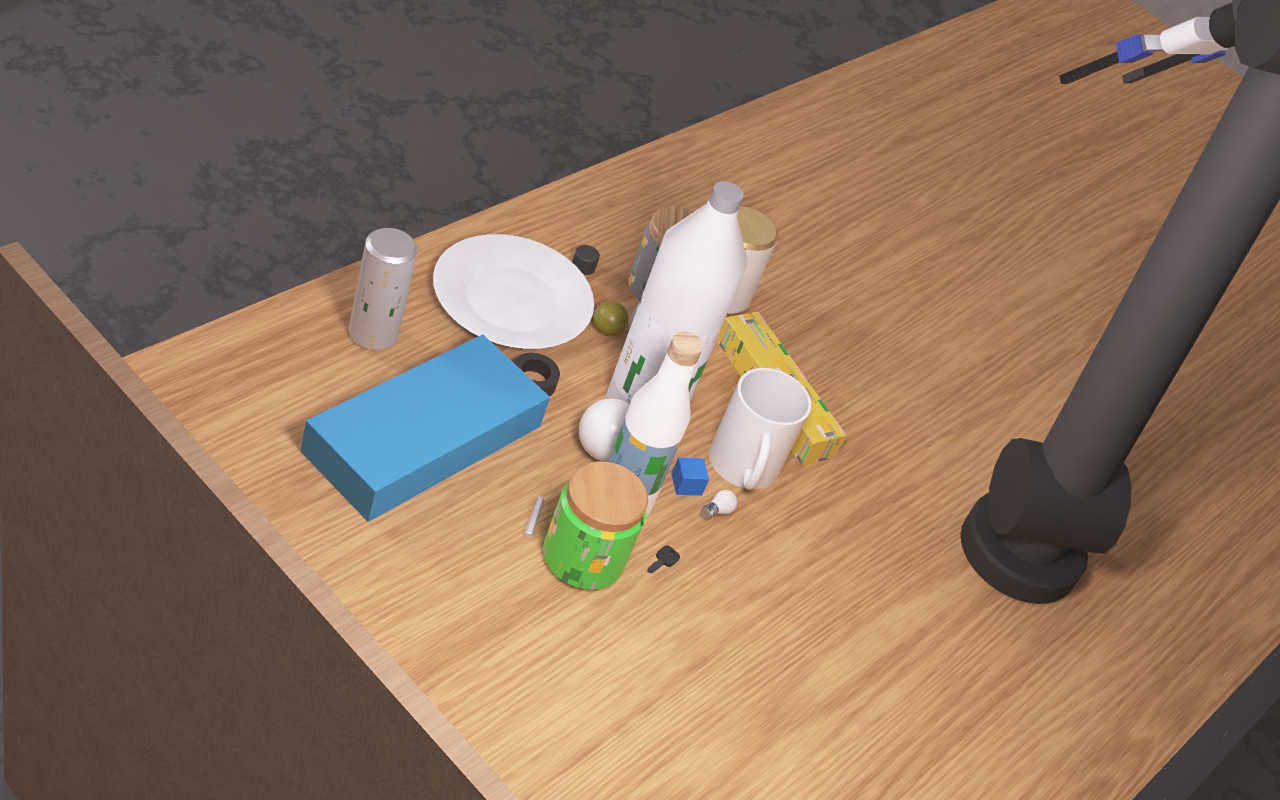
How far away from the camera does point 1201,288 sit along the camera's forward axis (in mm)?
1509

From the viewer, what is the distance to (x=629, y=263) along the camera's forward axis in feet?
6.403

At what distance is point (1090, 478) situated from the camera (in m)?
1.652

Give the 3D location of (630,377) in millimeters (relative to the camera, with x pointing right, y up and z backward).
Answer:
(-10, 24, -1717)

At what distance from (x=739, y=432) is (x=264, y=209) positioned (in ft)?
4.849

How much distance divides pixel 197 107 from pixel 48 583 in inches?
62.10

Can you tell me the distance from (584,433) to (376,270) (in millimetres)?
269

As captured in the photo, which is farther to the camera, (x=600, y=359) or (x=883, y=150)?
(x=883, y=150)

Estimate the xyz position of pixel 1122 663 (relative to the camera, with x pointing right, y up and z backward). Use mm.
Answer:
(507, -277, -1721)

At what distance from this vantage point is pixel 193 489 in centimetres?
134.1

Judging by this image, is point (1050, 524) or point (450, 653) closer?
point (450, 653)

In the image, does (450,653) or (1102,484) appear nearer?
(450,653)

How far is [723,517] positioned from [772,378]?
0.157m

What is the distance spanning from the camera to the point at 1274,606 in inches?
72.51

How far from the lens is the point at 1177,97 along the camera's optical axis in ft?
8.464

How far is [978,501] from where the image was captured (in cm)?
178.3

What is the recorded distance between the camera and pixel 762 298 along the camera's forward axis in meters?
1.973
